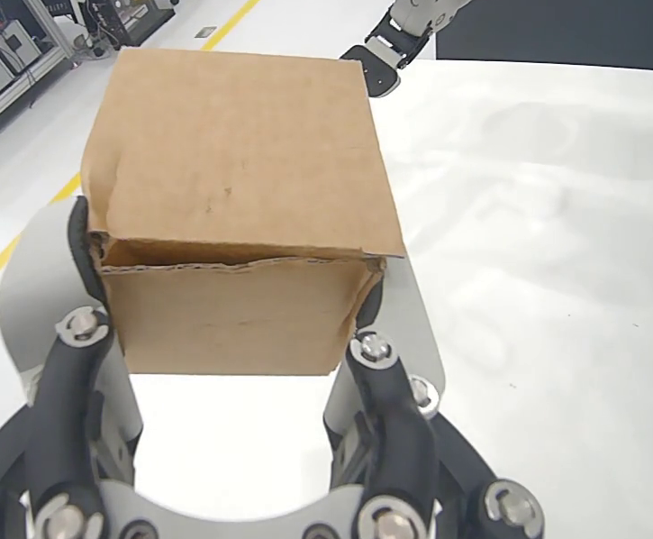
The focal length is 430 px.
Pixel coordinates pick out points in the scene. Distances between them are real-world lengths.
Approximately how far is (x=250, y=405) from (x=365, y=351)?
1.368ft

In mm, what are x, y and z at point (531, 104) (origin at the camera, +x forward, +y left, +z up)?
(651, -284, 232)

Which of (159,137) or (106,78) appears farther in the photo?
(106,78)

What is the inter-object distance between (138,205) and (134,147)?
21 mm

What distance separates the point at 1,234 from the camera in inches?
72.20

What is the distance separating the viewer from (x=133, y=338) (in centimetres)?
11.8

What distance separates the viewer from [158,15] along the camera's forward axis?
2.830 metres

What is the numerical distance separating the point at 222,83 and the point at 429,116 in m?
0.611

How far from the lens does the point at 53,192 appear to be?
1.937 m

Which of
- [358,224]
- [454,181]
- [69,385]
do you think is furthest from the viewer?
[454,181]

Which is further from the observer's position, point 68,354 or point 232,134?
point 232,134

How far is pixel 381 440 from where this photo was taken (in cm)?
8.1

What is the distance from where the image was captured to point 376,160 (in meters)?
0.121

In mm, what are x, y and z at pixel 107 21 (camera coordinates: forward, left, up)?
(2562, 1447, 1688)

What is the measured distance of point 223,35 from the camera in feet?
8.217

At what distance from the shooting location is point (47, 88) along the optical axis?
2.682 metres

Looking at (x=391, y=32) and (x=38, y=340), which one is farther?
(x=391, y=32)

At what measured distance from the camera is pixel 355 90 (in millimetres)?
135

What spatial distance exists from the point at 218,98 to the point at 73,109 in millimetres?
2912

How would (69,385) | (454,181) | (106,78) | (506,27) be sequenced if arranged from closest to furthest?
(69,385) < (454,181) < (506,27) < (106,78)

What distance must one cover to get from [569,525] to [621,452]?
0.075 metres

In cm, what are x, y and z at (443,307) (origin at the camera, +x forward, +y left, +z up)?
(50.6, -12.4, -4.1)

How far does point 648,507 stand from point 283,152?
1.389 ft
